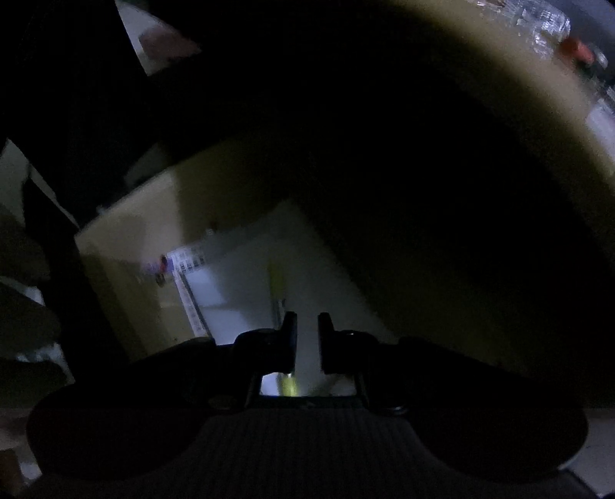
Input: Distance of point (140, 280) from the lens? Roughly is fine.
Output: I'd estimate 25 centimeters.
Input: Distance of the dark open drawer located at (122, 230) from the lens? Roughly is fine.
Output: I'd estimate 21 centimeters.
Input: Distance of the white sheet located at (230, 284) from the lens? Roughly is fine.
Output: I'd estimate 26 centimeters.
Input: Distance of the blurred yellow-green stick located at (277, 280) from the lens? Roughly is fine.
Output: I'd estimate 26 centimeters.
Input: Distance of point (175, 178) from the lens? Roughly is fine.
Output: I'd estimate 22 centimeters.
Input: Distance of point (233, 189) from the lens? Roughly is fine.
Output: I'd estimate 26 centimeters.
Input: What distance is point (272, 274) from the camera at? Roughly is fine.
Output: It's roughly 27 centimeters from the lens.
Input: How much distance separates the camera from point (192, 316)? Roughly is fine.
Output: It's about 25 centimeters away.
